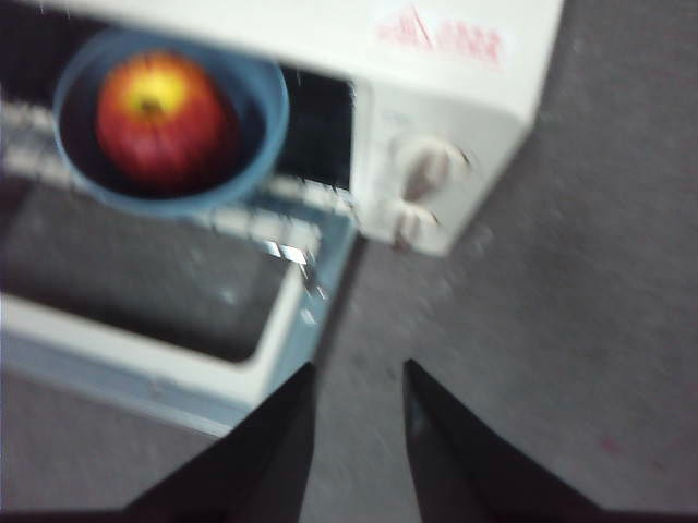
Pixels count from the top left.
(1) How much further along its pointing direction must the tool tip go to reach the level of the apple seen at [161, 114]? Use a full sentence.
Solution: Moving straight along its axis, the tool tip reaches the level of the apple seen at [161, 114] after 15.8 centimeters.
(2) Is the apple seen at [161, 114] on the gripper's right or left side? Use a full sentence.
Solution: With respect to the fingers, the apple seen at [161, 114] is located on the left.
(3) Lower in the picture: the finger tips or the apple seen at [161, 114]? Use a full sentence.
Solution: The finger tips are lower in the picture.
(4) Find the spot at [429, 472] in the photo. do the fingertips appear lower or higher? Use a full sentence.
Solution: In the photo, the fingertips appear higher than the spot at [429, 472].
